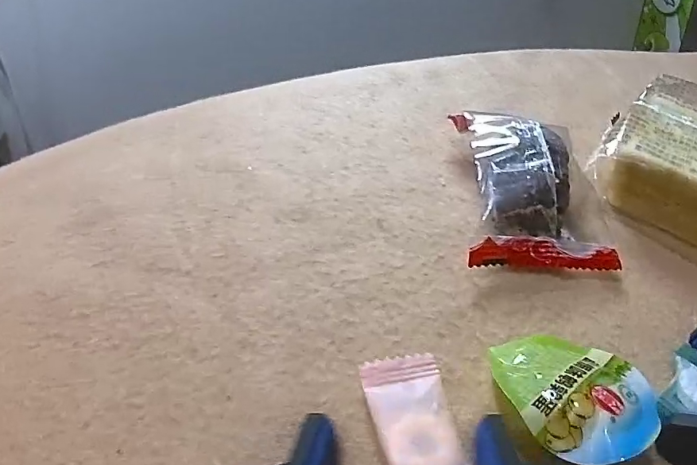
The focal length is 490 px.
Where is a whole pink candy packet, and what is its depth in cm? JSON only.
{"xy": [421, 444], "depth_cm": 12.4}
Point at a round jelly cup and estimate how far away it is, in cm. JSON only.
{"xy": [576, 401], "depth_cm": 11.4}
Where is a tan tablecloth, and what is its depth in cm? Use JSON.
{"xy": [161, 331], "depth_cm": 14.5}
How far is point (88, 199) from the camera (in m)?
0.186
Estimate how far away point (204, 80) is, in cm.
58.7
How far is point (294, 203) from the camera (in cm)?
18.4
